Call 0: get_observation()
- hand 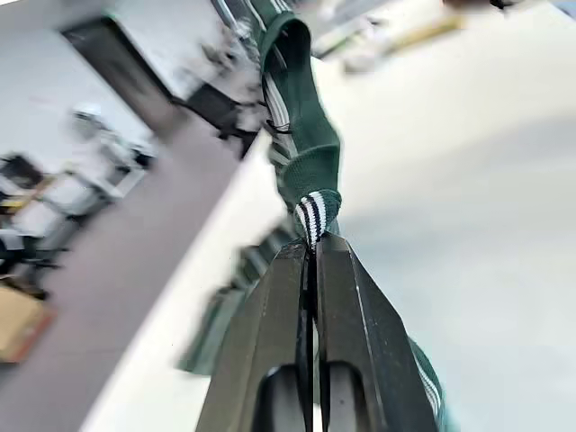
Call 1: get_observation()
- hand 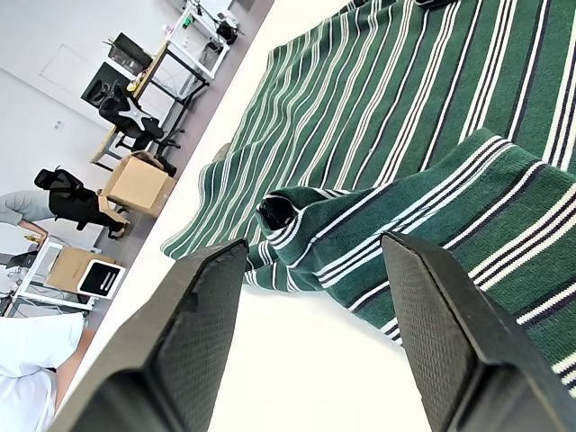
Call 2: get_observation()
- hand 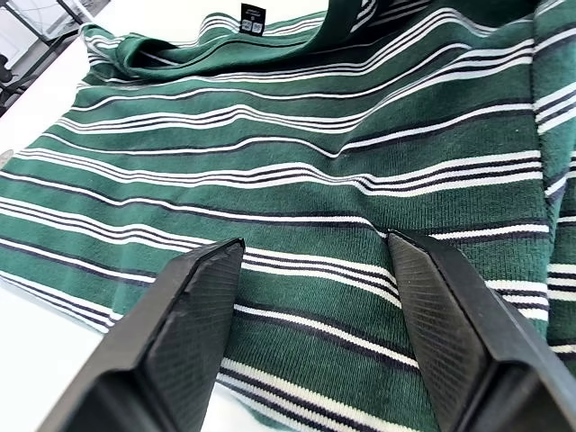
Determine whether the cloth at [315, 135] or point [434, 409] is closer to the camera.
Point [434, 409]
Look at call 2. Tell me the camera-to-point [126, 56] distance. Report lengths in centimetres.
Approximately 23.1 cm
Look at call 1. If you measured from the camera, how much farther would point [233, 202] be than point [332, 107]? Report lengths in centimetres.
Approximately 6.4 cm
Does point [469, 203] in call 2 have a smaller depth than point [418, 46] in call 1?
Yep
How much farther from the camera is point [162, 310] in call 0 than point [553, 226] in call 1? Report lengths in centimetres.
40.1 cm
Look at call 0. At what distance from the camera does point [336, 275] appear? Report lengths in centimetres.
Approximately 6.7 cm
